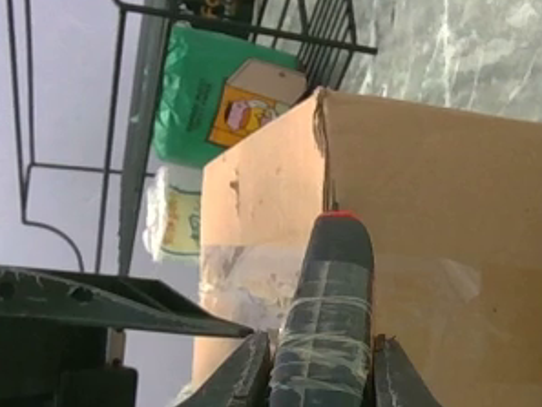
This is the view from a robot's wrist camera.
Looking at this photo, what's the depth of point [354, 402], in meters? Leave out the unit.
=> 0.114
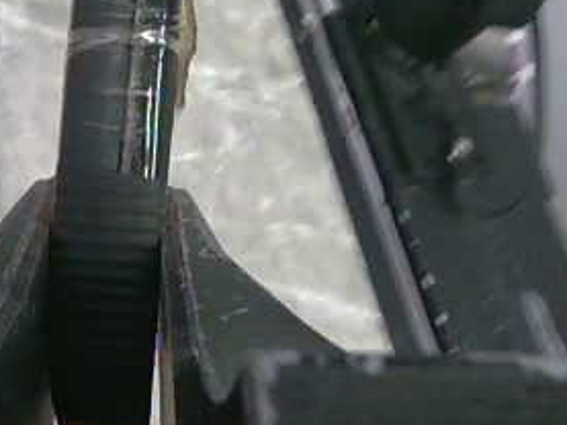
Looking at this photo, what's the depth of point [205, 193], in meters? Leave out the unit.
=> 0.409
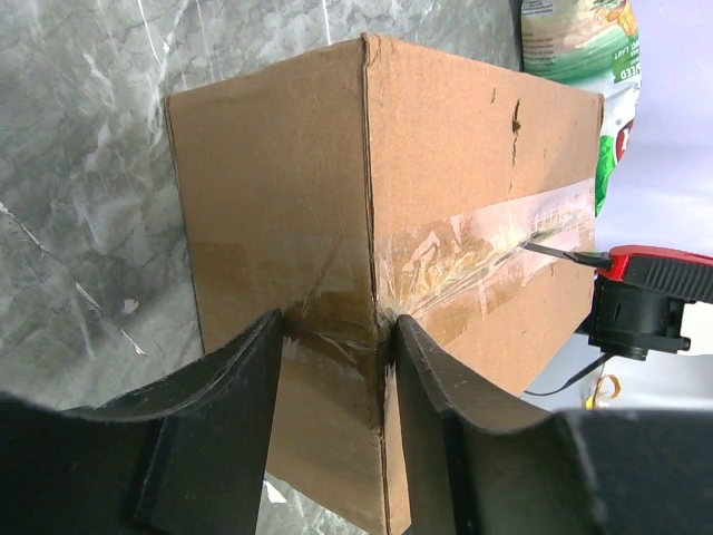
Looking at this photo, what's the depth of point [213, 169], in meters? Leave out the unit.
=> 0.162
